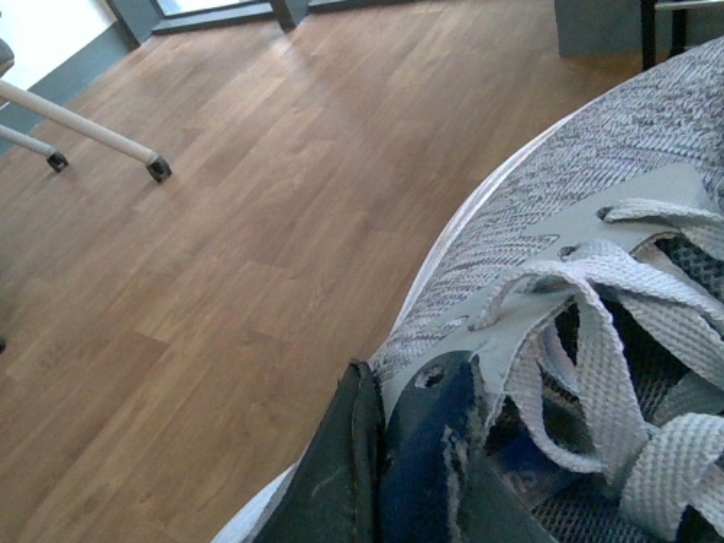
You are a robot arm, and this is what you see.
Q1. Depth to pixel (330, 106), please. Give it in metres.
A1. 1.319

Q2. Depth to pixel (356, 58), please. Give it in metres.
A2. 1.462

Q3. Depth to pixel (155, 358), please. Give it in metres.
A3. 0.912

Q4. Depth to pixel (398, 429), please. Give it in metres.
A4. 0.081

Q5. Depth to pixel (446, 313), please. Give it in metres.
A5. 0.108

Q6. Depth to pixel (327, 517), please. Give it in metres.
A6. 0.064

